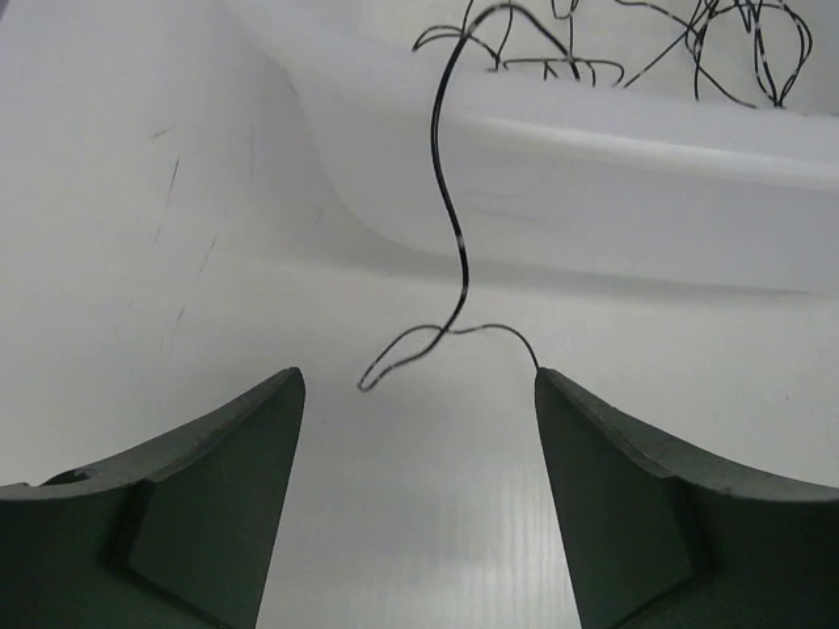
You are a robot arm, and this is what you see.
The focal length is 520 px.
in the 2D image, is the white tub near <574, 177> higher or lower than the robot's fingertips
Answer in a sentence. In the 2D image, the white tub near <574, 177> appears higher than the robot's fingertips.
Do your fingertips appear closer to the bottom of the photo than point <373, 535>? No.
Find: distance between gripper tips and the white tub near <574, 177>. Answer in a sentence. The separation between the fingertips and the white tub near <574, 177> measures 3.0 inches.
